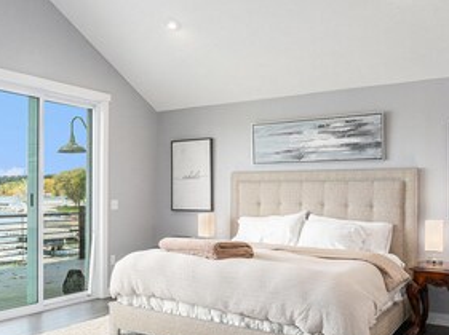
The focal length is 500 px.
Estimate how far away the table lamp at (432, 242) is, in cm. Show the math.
Opposite edges: (434, 219), (434, 264)
Actual size ≈ 37.1 cm
Size in pixels = 264 - 219 = 45 px
Depth = focal length * actual size / size in pixels = 500 * 37.1 / 45 = 412.2 cm
